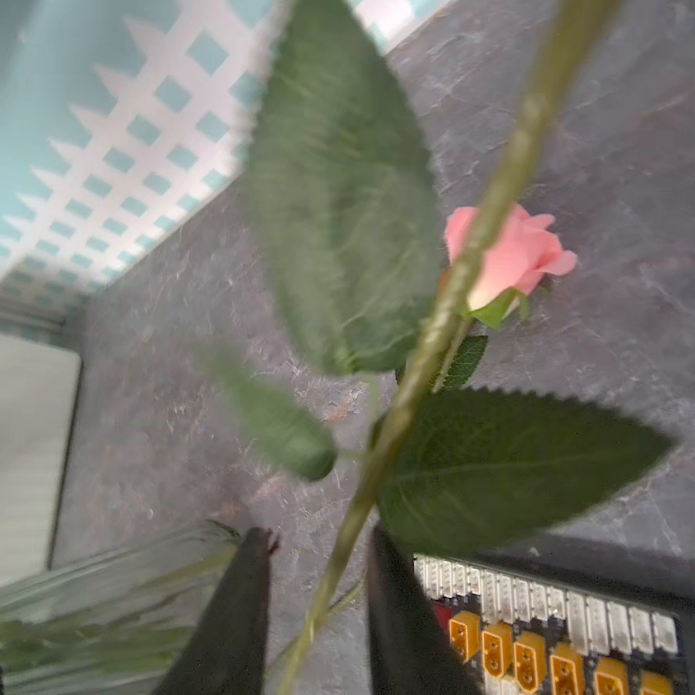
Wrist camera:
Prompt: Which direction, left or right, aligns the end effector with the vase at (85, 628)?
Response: left

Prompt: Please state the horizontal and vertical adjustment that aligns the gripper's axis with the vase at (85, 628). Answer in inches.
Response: Go 5.5 inches to the left and 6.4 inches down.

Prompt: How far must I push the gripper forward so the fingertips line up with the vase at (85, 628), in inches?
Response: 2.9 inches along the approach axis.

